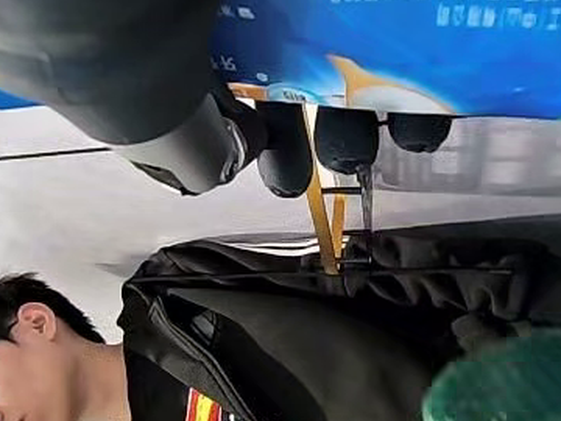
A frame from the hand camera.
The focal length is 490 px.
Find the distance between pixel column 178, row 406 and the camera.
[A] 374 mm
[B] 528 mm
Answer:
[B] 528 mm
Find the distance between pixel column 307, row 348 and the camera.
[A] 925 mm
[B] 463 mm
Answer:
[B] 463 mm
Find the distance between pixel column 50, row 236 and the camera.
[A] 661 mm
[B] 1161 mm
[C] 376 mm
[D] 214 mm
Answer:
[A] 661 mm
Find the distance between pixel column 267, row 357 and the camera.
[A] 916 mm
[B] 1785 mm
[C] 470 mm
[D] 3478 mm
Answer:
[C] 470 mm
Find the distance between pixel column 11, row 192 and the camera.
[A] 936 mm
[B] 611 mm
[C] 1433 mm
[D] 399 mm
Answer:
[B] 611 mm
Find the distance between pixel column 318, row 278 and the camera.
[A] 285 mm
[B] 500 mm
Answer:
[B] 500 mm
